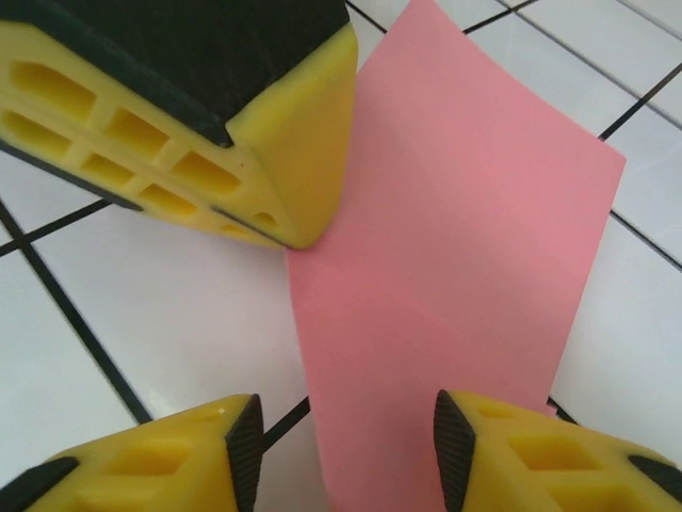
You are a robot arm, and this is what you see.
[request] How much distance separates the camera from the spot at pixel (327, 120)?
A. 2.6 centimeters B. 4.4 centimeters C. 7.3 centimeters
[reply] C
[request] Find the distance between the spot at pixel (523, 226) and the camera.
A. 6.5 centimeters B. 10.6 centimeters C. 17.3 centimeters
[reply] C
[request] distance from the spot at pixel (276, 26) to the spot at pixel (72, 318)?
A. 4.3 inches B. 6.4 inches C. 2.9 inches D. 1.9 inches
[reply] A
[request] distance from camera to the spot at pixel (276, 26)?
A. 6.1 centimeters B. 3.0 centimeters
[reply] A
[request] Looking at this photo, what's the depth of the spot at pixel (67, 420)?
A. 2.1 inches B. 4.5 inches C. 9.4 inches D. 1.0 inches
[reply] B
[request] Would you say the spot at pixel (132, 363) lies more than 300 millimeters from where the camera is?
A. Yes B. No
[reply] B
